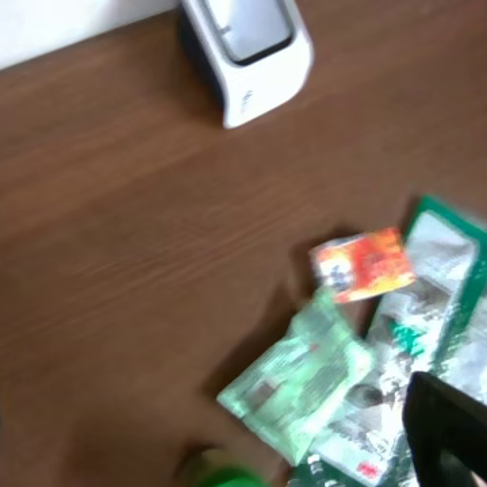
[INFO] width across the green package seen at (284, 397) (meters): 0.07
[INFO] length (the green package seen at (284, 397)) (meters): 0.11
